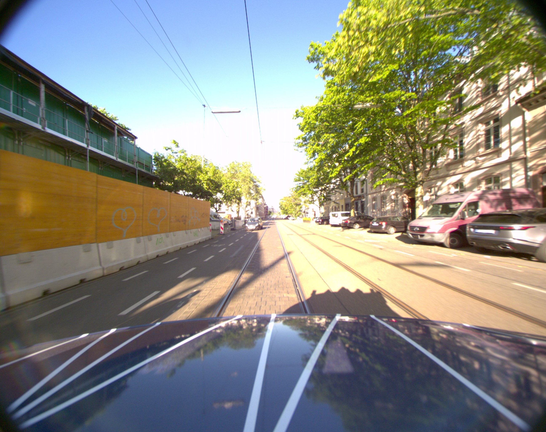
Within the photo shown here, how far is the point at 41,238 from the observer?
14.1 feet

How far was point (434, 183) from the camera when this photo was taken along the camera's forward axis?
54.9 ft

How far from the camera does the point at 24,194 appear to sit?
13.1 ft

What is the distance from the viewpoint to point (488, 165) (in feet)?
40.6

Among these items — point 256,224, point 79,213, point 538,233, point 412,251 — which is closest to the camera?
point 79,213

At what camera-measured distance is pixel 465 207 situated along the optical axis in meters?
8.48

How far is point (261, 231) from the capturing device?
21.3 metres

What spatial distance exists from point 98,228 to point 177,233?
4.75 m

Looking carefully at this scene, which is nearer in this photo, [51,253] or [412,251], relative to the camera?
[51,253]

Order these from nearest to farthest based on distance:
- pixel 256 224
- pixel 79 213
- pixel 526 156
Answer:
pixel 79 213, pixel 526 156, pixel 256 224

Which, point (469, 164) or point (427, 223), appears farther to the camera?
point (469, 164)

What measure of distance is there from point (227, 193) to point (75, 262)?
30.5 m

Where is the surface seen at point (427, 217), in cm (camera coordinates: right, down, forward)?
(785, -2, 984)

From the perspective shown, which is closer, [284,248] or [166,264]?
[166,264]

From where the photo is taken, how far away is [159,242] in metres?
8.71

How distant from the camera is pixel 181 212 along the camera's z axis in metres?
10.9

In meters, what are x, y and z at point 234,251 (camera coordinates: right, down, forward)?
(-2.06, 1.71, 9.86)

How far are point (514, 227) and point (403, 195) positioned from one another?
650 inches

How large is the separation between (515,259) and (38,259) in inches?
544

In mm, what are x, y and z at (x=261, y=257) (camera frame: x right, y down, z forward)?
(-522, 1634, 8009)

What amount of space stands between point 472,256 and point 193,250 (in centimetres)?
1272

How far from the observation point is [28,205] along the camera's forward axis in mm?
4071

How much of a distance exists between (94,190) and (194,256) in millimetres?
4507
